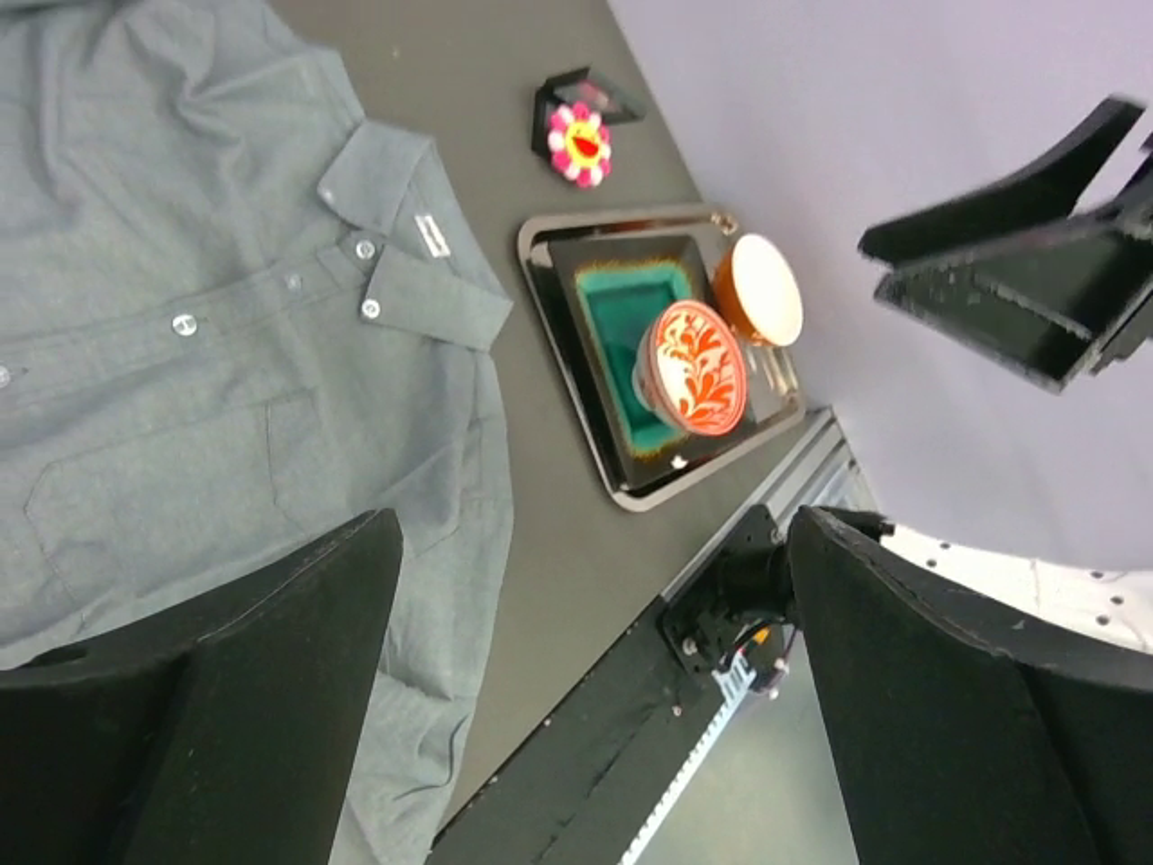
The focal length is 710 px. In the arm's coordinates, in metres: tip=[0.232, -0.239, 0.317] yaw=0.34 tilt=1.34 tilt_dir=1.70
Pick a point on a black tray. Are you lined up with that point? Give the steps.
Black tray: at (541, 307)
Spot straight below the gripper: (215, 634)
Offset right in the picture ≈ 0.191 m
Offset up in the picture ≈ 0.267 m
Picture right, in the arm's axes = (cos(yaw), sin(yaw)) = (cos(0.34), sin(0.34)) = (0.943, 0.333)
Picture up, in the arm's axes = (-sin(yaw), cos(yaw)) = (-0.333, 0.943)
Move = offset right * picture right + offset up * picture up = 0.191 * (0.943, 0.333) + 0.267 * (-0.333, 0.943) = (0.091, 0.315) m
Target = tip + move = (0.232, -0.239) + (0.091, 0.315) = (0.323, 0.076) m
Length of the move = sqrt(0.091^2 + 0.315^2) = 0.328 m
Lined up (within 0.02 m)? 0.328 >= 0.02, so no
